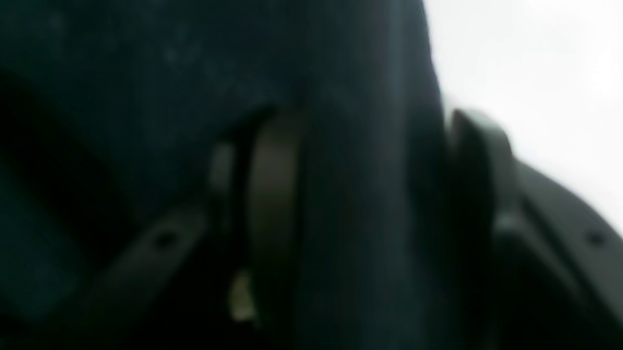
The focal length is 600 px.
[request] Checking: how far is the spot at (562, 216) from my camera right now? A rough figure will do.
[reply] Looks like 8 centimeters.
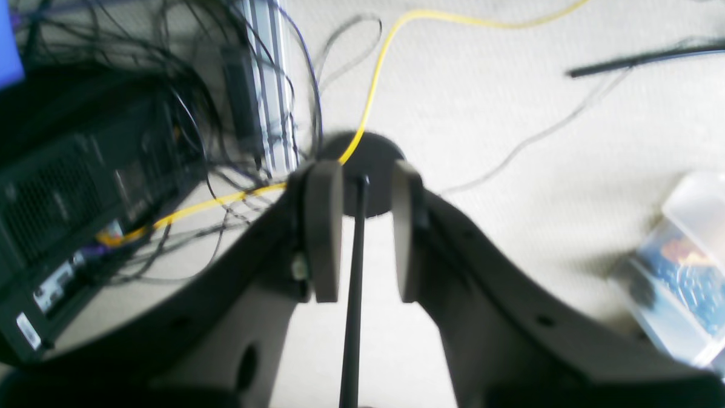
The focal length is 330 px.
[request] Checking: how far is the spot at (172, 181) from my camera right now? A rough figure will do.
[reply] Looks like 65 centimeters.
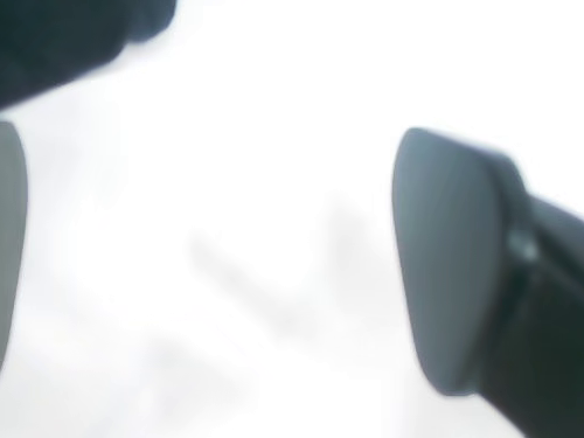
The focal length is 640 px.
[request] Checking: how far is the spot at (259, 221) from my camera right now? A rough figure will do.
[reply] Looks like 19 centimeters.
